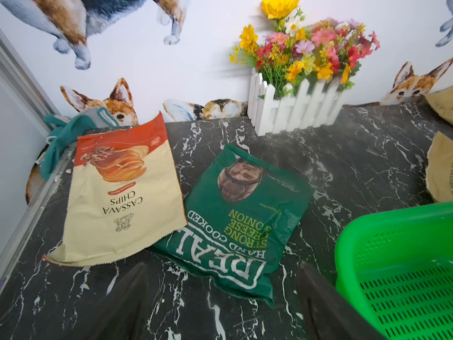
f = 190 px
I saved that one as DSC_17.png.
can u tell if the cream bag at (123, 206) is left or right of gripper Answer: Looks like left.
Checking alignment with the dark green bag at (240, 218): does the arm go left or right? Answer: Right, judging by the image.
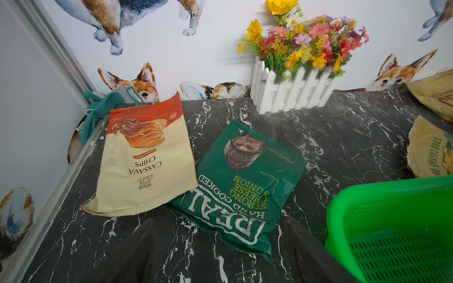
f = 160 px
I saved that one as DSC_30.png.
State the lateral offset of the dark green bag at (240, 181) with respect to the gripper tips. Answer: It comes to 0.034 m to the right.
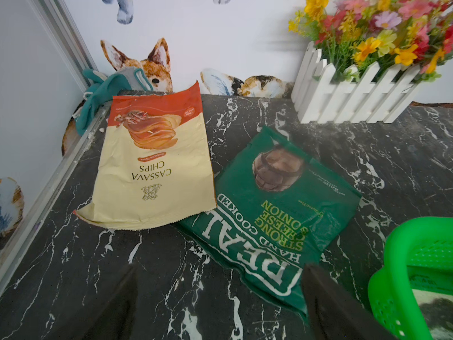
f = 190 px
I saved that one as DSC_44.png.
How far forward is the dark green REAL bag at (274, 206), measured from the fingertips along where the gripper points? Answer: The dark green REAL bag at (274, 206) is 0.152 m ahead.
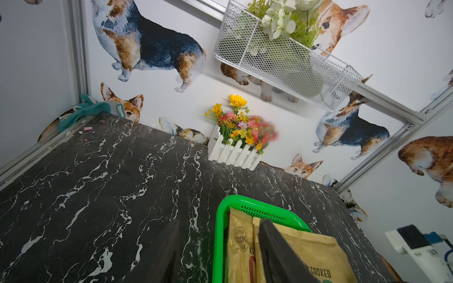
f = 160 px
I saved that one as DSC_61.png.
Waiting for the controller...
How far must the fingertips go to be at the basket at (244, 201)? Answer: I'd put it at 0.331 m.
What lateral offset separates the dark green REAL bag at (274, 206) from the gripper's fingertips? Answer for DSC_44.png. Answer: 0.072 m to the right, more or less.
